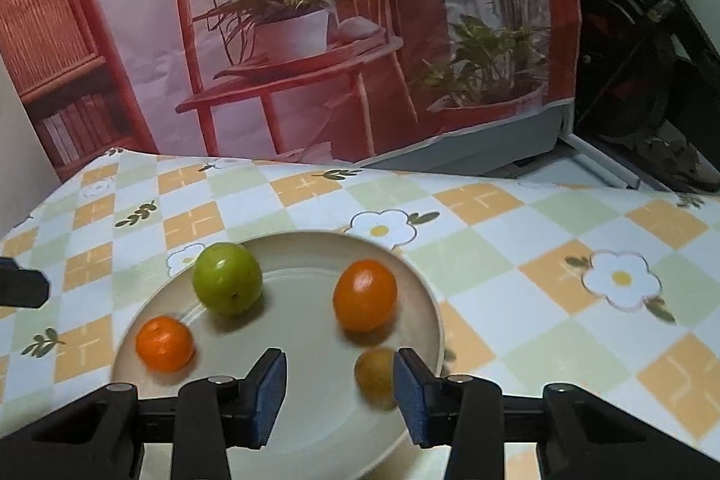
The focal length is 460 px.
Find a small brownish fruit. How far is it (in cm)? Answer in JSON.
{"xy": [376, 377], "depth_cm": 22.3}
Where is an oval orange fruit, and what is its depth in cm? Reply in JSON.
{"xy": [364, 294], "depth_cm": 25.9}
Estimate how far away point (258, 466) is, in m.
0.215
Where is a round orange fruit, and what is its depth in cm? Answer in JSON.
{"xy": [164, 343], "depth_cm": 26.1}
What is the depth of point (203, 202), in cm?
44.0
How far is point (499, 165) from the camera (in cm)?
117.3
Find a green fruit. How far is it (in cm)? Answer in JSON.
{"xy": [226, 278], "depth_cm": 28.3}
